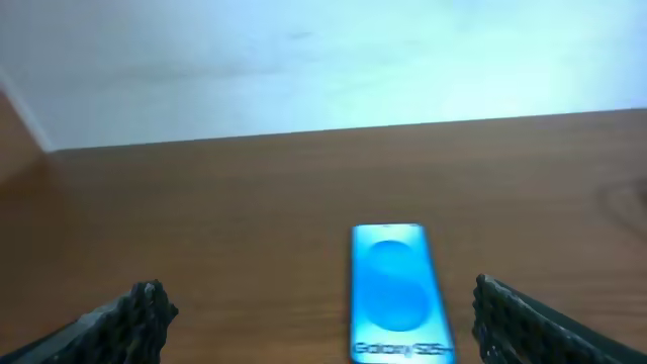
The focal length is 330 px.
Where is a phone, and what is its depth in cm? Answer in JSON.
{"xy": [400, 334], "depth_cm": 25.2}
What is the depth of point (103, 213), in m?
0.440
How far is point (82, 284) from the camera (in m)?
0.331
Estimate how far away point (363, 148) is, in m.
0.544
